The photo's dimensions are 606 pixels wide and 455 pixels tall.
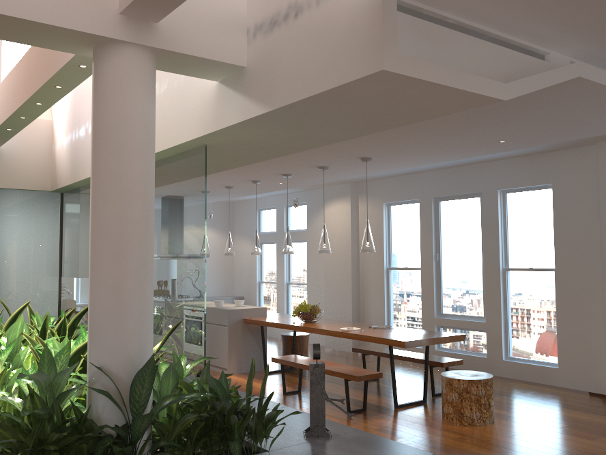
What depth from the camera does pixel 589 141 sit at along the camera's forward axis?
6466 mm

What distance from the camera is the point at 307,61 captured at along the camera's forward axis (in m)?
3.04

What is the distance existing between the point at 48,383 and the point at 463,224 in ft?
20.6

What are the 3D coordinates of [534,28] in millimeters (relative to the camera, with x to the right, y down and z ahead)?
(1265, -1086, 3295)

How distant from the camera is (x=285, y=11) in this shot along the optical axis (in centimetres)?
320

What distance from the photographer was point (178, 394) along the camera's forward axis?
10.5 feet

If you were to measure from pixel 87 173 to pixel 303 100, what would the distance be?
349 cm

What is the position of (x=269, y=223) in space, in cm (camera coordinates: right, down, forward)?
(-67, -9, 1200)

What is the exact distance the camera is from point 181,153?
4.52 metres

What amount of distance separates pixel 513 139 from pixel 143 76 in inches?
140

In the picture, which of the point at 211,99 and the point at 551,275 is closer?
the point at 211,99

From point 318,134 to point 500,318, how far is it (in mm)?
4713

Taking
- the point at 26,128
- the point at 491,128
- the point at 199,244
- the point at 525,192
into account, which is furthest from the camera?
the point at 525,192

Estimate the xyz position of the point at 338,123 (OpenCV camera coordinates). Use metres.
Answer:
(0.21, -0.62, 3.61)

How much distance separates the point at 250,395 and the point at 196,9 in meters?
2.19

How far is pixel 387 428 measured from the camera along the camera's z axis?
5282mm

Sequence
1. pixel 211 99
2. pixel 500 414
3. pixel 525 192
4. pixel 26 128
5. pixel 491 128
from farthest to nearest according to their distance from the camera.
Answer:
pixel 525 192
pixel 26 128
pixel 500 414
pixel 491 128
pixel 211 99

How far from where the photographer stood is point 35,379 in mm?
2936

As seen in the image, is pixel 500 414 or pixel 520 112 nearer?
pixel 520 112

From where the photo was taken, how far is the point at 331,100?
3095 mm

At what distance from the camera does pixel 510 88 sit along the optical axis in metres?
3.15

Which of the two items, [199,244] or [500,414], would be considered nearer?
[199,244]

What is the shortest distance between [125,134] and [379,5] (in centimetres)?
141
